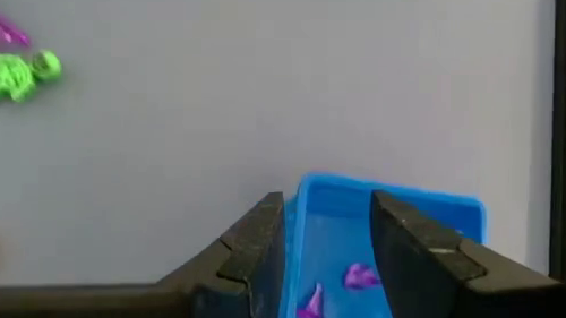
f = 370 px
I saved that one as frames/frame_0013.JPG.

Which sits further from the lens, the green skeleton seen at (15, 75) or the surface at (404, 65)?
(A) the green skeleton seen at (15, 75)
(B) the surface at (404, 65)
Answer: (B)
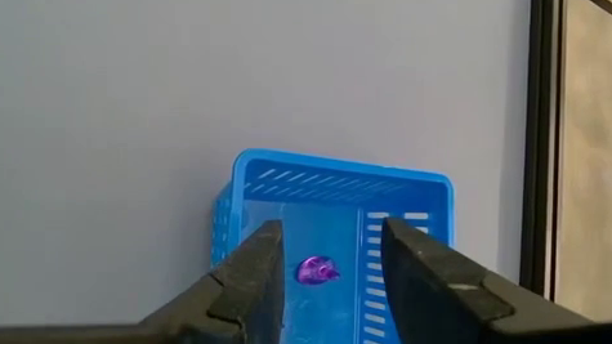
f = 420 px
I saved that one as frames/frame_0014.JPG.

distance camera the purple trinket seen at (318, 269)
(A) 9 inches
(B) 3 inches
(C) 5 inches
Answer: (A)
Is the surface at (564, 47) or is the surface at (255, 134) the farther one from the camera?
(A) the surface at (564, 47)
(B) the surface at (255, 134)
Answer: (A)
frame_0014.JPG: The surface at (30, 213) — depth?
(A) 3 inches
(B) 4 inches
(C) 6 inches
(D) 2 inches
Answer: (C)
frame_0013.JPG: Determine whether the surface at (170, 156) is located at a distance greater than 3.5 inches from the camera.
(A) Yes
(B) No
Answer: (A)
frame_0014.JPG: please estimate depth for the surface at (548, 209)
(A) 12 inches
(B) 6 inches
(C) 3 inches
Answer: (A)
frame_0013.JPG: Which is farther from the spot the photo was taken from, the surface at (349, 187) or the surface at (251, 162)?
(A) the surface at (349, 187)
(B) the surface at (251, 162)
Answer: (B)
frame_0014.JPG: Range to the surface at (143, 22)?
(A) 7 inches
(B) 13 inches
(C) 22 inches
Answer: (A)
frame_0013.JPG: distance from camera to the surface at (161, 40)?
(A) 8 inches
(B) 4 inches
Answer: (A)
